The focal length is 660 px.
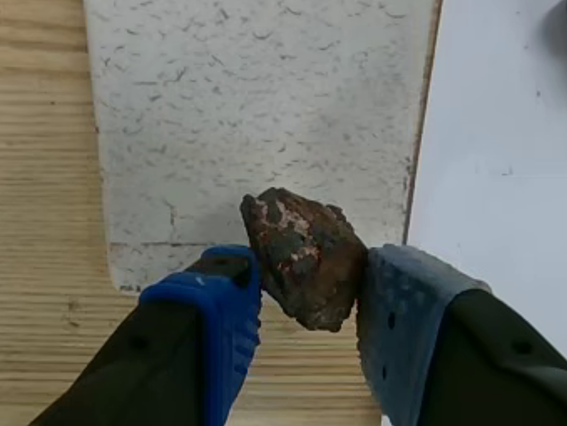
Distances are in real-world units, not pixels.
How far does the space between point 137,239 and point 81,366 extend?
0.046 metres

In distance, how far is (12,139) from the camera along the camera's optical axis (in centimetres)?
13.5

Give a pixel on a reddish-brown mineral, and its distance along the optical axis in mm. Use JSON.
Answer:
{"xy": [301, 256], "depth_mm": 127}

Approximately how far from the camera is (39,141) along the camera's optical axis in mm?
135

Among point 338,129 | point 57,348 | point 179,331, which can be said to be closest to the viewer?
point 179,331

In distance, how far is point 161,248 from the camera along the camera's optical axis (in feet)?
0.437

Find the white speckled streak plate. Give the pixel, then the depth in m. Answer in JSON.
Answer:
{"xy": [248, 52], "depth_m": 0.120}

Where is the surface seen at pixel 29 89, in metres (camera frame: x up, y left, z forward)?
(0.025, 0.051, 0.131)

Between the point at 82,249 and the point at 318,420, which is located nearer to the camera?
the point at 82,249

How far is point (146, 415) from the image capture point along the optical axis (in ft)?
0.287

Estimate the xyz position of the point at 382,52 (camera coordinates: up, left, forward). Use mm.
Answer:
(28, -17, 121)

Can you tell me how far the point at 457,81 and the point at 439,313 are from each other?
0.165ft

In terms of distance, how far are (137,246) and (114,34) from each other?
41mm

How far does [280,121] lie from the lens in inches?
4.92

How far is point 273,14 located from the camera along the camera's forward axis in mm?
118

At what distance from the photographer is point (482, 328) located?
0.336ft

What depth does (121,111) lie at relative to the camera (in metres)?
0.122

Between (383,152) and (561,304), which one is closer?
(383,152)

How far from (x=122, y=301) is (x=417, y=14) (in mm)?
88
